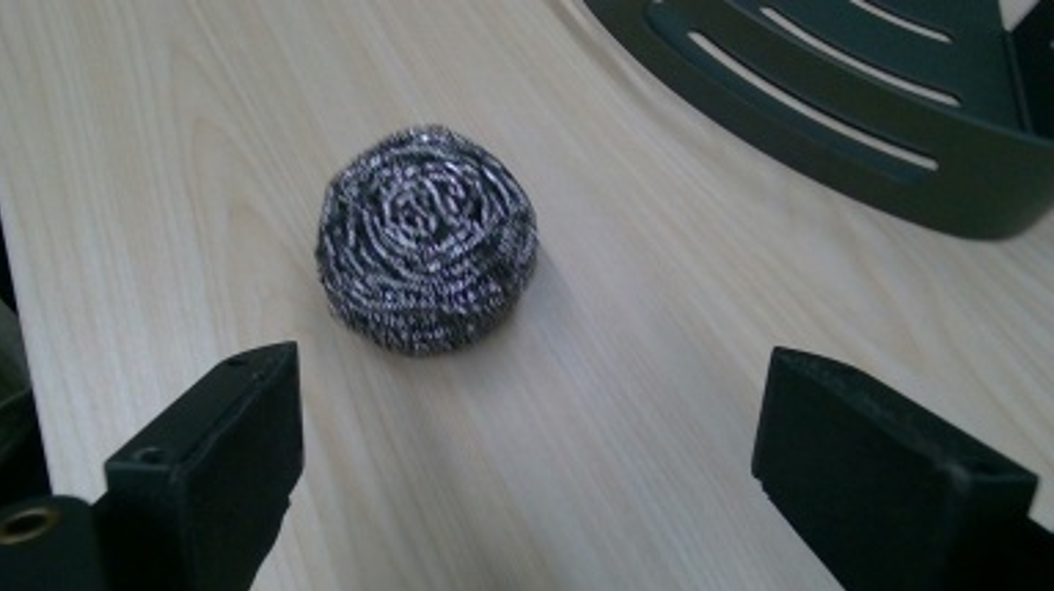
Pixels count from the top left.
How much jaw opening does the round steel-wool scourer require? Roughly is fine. 6 centimeters.
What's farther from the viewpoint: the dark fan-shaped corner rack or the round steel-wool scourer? The dark fan-shaped corner rack.
